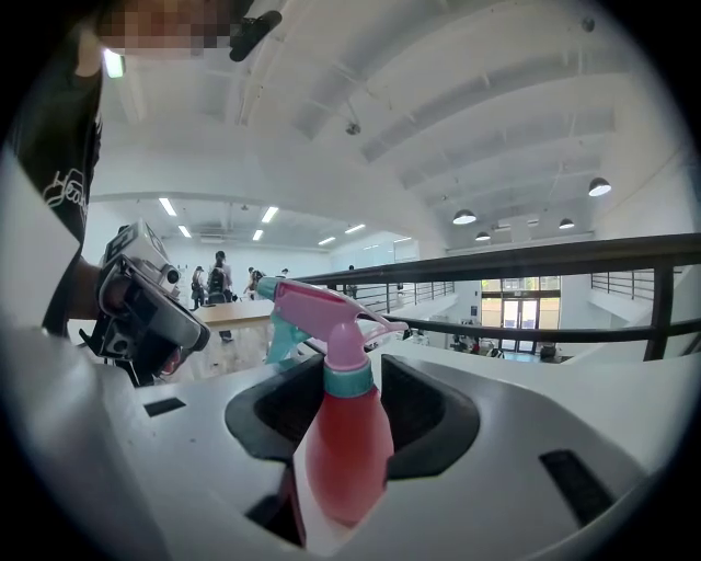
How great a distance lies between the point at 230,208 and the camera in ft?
15.374

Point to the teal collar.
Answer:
(352, 377)

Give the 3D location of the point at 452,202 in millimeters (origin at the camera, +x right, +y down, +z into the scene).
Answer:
(3513, -2627, 4868)

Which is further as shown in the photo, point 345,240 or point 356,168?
point 345,240

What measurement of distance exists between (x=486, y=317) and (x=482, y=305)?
0.539 m

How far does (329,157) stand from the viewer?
3.024m

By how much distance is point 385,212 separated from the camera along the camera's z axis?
4.140 metres

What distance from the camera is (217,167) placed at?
1.893m

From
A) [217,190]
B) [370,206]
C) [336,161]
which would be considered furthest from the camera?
[370,206]

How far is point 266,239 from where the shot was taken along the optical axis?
624.1cm

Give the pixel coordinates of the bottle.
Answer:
(342, 433)

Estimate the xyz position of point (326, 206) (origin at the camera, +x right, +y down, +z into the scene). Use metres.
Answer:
(-0.474, -1.456, 3.171)

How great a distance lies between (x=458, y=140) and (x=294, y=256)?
22.461 feet

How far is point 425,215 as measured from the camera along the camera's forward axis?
5287 millimetres

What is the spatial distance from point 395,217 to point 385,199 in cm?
60.4

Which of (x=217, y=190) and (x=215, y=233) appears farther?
(x=215, y=233)

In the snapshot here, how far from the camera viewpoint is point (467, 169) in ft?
11.106

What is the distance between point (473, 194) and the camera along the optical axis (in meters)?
4.244

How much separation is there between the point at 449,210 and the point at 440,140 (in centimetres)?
312.6
